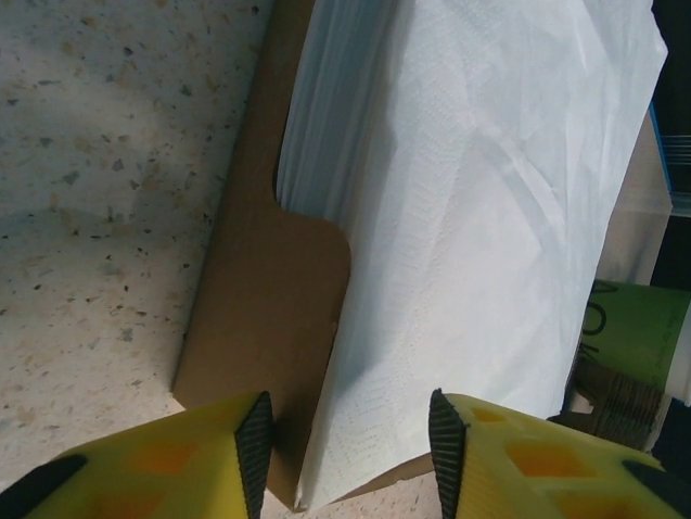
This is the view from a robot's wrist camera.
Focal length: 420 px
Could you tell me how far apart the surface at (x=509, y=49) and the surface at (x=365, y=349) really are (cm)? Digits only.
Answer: 9.1
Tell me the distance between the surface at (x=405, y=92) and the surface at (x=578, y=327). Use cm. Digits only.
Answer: 19.9
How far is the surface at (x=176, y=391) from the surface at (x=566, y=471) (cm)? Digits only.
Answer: 10.6
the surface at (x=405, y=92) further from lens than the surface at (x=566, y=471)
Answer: Yes.
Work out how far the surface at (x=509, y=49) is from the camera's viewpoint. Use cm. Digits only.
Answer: 11.6
